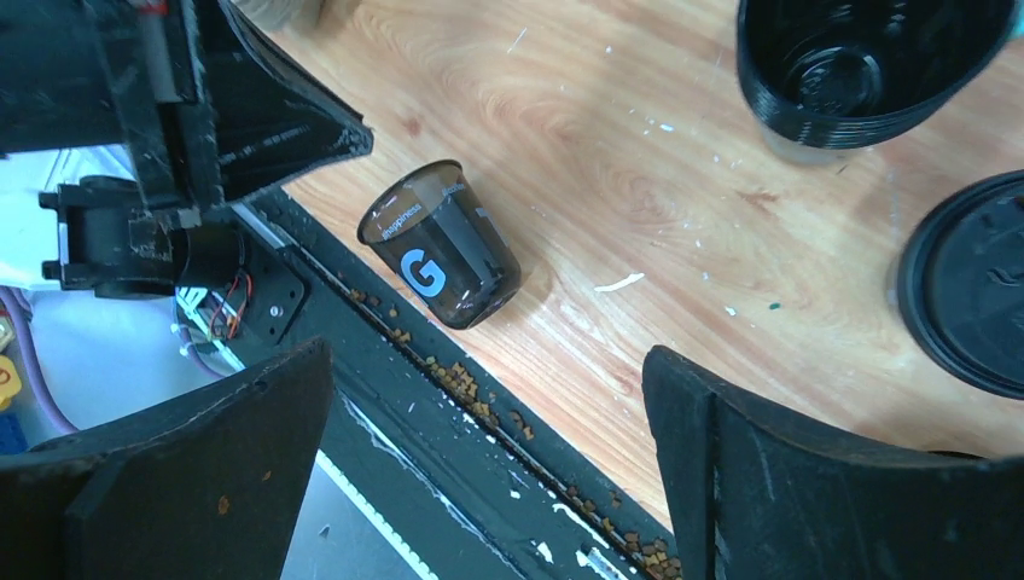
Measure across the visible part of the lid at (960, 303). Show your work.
Actual size ≈ 7.4 cm
Endpoints: (960, 191), (960, 378)
Size in pixels = 378 − 191 = 187 px
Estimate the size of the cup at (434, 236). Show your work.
Actual size ≈ 10.0 cm
Endpoints: (396, 184), (490, 313)
Size in pixels = √((490 − 396)² + (313 − 184)²) = 160 px
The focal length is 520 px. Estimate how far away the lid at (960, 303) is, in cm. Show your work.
Depth = focal length × actual size ÷ size in pixels = 520 × 7.4 ÷ 187 = 20.6 cm
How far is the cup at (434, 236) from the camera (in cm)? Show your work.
Depth = focal length × actual size ÷ size in pixels = 520 × 10.0 ÷ 160 = 32.5 cm
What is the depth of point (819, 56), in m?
0.268
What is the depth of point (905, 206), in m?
0.288
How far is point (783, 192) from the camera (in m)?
0.313
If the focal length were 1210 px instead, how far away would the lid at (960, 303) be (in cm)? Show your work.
Depth = focal length × actual size ÷ size in pixels = 1210 × 7.4 ÷ 187 = 47.9 cm
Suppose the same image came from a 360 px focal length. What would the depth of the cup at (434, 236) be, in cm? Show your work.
Depth = focal length × actual size ÷ size in pixels = 360 × 10.0 ÷ 160 = 22.5 cm
